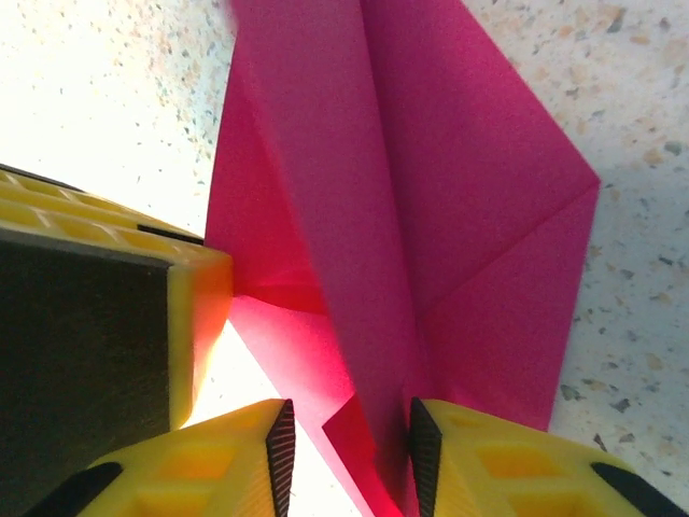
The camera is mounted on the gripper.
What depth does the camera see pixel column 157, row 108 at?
6 in
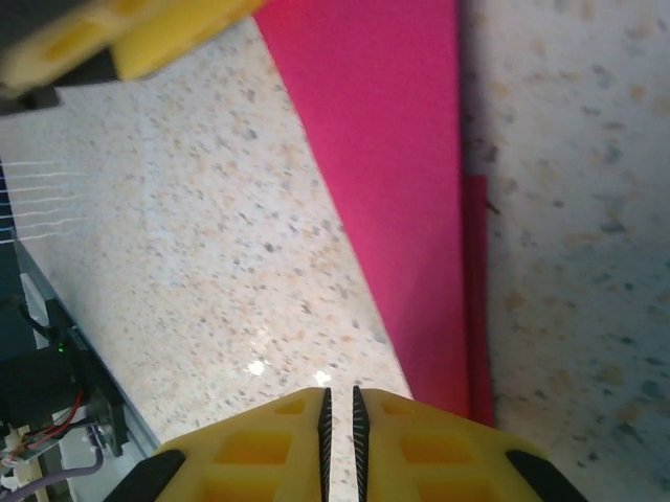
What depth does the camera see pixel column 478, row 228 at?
3 in
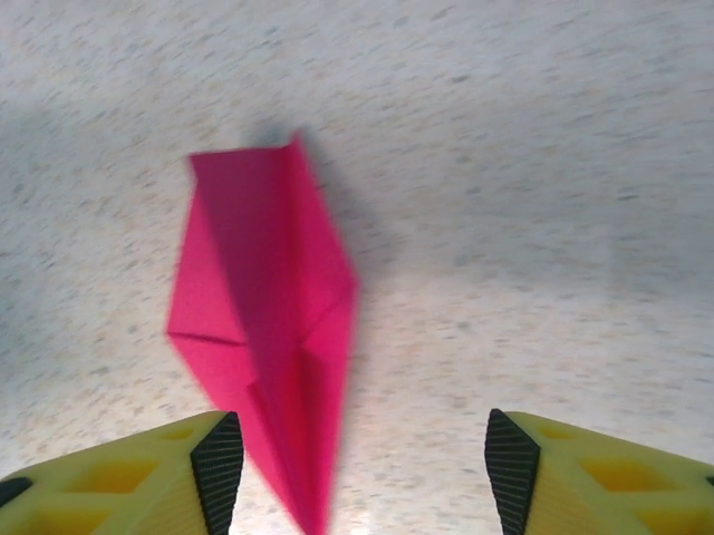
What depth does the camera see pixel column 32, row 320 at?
9 in
